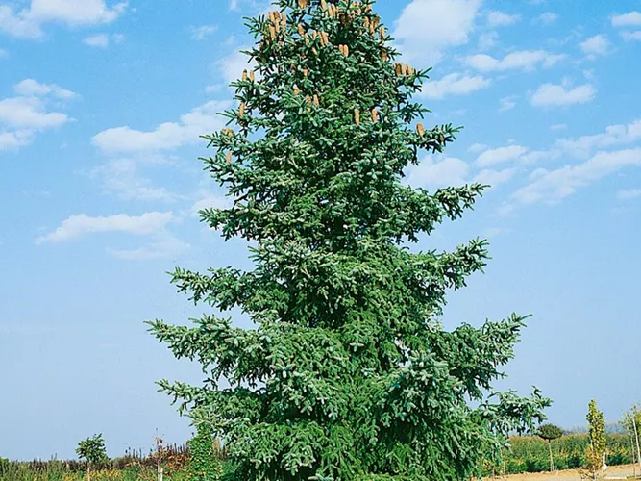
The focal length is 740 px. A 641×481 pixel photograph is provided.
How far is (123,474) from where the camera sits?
26.4 m

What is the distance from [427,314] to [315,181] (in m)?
2.39

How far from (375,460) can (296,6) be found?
21.7 ft

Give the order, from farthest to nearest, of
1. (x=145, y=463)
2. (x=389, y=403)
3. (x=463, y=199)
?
(x=145, y=463)
(x=463, y=199)
(x=389, y=403)

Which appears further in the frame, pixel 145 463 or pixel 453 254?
pixel 145 463

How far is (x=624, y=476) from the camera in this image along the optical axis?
36.3m

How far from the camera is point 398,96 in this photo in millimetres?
10815

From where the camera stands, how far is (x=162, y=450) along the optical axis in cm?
2419

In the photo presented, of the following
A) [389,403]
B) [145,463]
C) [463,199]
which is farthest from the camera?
[145,463]

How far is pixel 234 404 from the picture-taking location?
374 inches

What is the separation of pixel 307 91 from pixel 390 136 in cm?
146

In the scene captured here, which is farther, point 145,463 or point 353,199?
point 145,463

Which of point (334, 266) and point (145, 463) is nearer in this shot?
point (334, 266)

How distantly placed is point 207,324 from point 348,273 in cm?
185

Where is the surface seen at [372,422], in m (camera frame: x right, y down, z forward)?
(0.63, 2.22, 8.99)

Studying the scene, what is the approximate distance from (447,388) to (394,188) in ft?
10.2

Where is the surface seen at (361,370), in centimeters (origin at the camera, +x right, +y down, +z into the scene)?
(53, 166, 942)

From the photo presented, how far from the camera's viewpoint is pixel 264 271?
33.2 ft

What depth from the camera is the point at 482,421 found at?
950 cm

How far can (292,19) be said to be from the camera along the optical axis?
36.3ft

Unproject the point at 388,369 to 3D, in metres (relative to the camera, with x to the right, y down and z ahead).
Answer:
(0.90, 1.71, 9.75)

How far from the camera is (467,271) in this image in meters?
10.0

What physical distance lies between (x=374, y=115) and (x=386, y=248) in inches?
73.2
